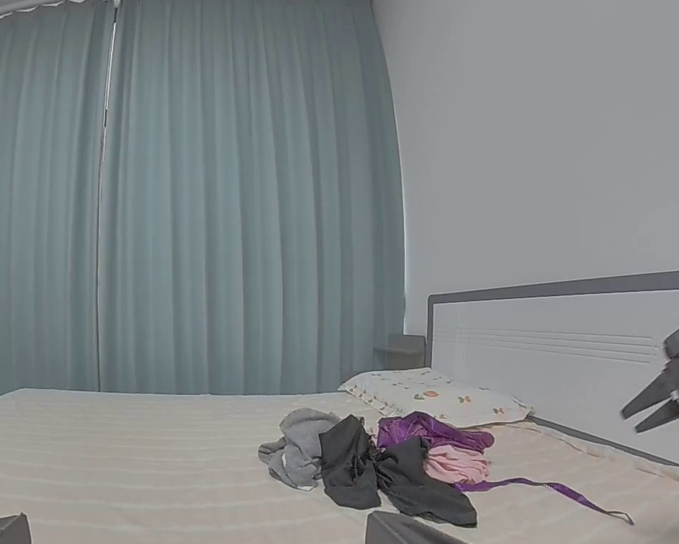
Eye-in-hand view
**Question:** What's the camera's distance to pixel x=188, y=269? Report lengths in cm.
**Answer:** around 183.1 cm

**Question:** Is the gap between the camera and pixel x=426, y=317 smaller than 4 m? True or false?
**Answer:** true

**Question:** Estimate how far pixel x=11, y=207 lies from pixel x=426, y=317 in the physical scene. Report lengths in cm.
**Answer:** around 233.1 cm

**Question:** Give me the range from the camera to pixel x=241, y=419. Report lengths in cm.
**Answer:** around 114.1 cm

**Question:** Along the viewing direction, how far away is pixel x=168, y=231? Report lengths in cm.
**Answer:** around 182.0 cm

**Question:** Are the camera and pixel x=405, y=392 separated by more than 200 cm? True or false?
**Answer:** false

